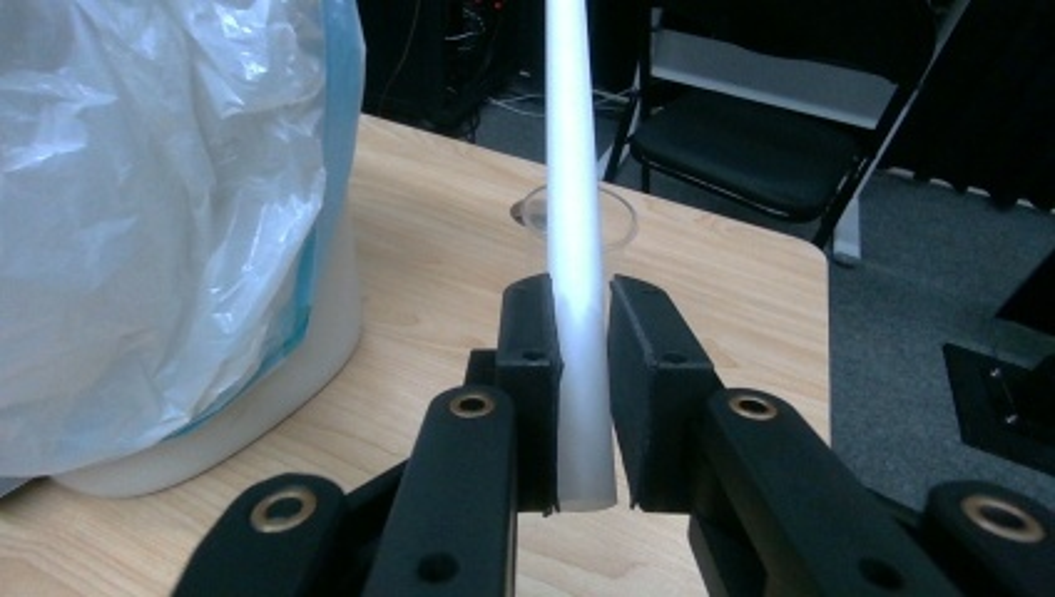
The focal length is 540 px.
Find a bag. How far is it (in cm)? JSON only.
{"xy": [172, 160], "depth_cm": 16.7}
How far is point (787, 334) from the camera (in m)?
0.398
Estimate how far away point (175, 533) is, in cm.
25.7
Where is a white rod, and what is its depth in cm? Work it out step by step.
Pixel: (573, 252)
Edges: (548, 256), (600, 254)
Size in pixels = √((600 − 548)² + (256 − 254)²) = 52 px
True size ≈ 1.1 cm
Depth = focal length × true size / size in pixels = 540 × 1.1 / 52 = 11.4 cm
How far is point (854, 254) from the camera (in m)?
1.474
